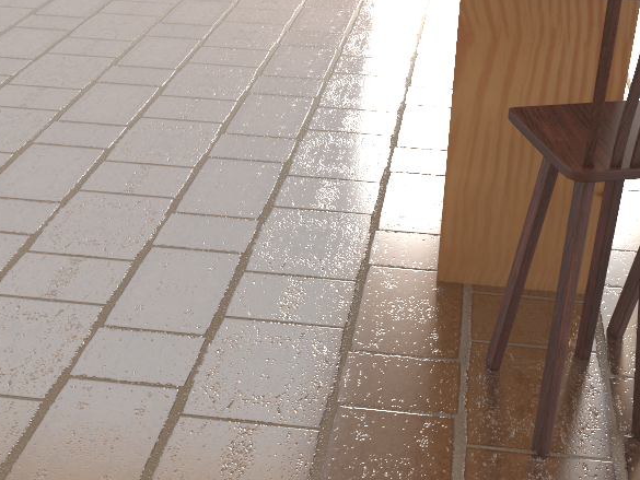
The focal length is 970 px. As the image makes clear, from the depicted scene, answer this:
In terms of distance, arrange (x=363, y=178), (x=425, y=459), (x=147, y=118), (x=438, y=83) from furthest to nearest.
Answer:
(x=438, y=83)
(x=147, y=118)
(x=363, y=178)
(x=425, y=459)

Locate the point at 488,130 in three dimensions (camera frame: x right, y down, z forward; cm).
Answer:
(55, -36, 316)

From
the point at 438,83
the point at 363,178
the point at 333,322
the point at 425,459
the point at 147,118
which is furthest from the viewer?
the point at 438,83

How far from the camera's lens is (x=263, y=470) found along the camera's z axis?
8.51 ft

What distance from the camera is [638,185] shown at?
164 inches

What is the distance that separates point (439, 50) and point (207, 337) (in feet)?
10.3

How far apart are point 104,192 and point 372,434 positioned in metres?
1.83

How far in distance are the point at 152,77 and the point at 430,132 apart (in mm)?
1595

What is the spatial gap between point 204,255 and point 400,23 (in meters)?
3.11

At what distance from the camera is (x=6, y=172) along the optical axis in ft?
13.8

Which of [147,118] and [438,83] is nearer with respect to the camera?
[147,118]

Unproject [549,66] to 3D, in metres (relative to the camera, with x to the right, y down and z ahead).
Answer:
(0.72, -0.54, 3.02)

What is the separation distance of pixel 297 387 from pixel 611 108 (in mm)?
1208

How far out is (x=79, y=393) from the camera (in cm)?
288

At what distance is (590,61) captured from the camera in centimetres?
299

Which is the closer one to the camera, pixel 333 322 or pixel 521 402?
pixel 521 402

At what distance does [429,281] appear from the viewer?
3.45 m

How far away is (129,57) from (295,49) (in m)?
0.95

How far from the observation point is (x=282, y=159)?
14.3 feet

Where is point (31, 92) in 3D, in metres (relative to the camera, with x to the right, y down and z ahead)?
(-1.48, -0.75, 5.04)

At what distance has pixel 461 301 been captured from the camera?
3.34 meters

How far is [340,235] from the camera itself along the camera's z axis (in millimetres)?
3743

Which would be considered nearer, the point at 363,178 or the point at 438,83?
the point at 363,178
